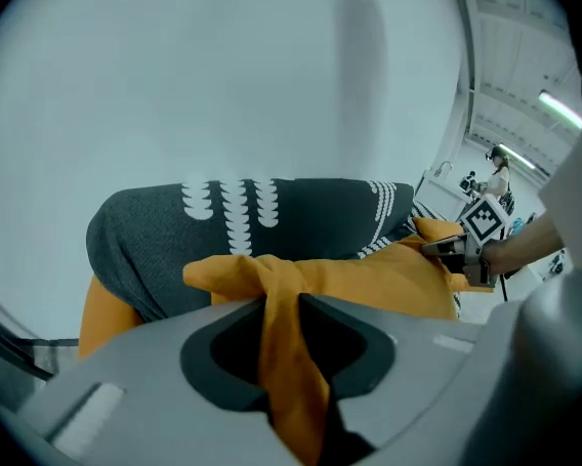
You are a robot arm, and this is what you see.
Query: How far does the camera sit from the spot at pixel <252, 136> in metres? Use a full sentence.
Result: The depth of the spot at pixel <252, 136> is 0.277 meters.
Query: how far away is the spot at pixel <360, 252> from the camera in this shot
Give it in metres. Use a full sentence.
Result: Measured from the camera, the spot at pixel <360, 252> is 0.695 meters away.
Query: I need to know which of the spot at pixel <309, 255> and the spot at pixel <298, 185> is farther from the camera. Use a full sentence.
Result: Given the spot at pixel <309, 255> and the spot at pixel <298, 185>, the farther one from the lens is the spot at pixel <309, 255>.
Query: Is the spot at pixel <285, 164> more in the foreground than the spot at pixel <222, 110>?
Result: no
Query: I want to know how far the spot at pixel <307, 161> is from the camera. Give it in metres. Use a full sentence.
Result: The spot at pixel <307, 161> is at a depth of 0.391 meters.
Query: Using depth, how far is the spot at pixel <360, 252> from the spot at pixel <309, 255> in metres? Use a full sentence.
Result: Between the spot at pixel <360, 252> and the spot at pixel <309, 255>, the distance is 0.371 meters.
Query: How far off is the spot at pixel <285, 164> from the spot at pixel <298, 185> in metres? Use a full sentence.
Result: Taking depth into account, the spot at pixel <298, 185> and the spot at pixel <285, 164> are 0.065 meters apart.
